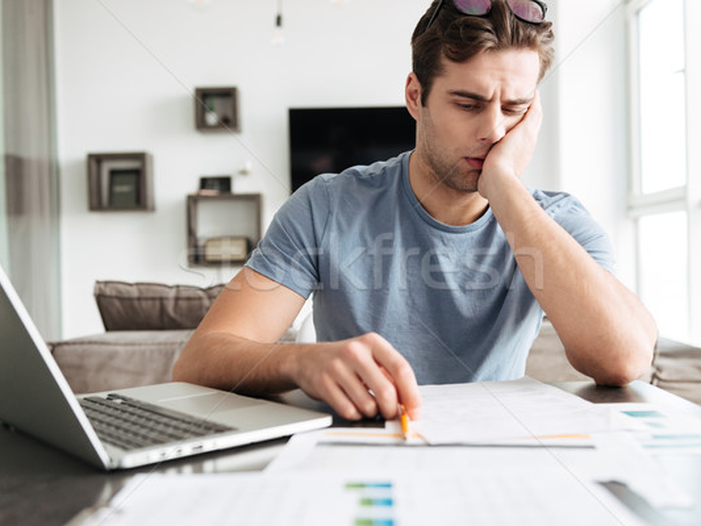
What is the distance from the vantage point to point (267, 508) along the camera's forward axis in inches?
16.3

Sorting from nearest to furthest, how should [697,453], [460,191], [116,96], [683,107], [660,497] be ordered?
[660,497], [697,453], [460,191], [683,107], [116,96]

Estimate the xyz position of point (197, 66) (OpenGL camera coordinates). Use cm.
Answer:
(-114, 147, -480)

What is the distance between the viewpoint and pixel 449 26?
1.25 meters

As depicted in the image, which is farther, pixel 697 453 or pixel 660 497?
pixel 697 453

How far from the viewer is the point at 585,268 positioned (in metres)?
0.98

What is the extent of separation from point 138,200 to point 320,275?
153 inches

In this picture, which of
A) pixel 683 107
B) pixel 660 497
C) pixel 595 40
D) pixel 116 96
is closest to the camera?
pixel 660 497

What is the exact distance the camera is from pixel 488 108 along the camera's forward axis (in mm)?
1224

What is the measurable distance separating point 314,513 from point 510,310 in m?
0.85

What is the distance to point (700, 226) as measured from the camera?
3000 mm

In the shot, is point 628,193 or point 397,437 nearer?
point 397,437

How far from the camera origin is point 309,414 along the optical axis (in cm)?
64

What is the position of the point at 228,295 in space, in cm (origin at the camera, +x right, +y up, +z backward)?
(-21, -5, -108)

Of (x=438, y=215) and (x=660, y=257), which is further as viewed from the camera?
(x=660, y=257)

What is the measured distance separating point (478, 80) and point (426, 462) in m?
0.87

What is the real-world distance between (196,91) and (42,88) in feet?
3.61

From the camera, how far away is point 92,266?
4.87 metres

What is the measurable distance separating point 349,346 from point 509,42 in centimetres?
80

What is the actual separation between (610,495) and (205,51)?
486cm

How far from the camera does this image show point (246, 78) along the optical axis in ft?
15.8

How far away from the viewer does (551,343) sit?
1.88 meters

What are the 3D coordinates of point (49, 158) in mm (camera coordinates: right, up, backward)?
(-2225, 773, -4746)
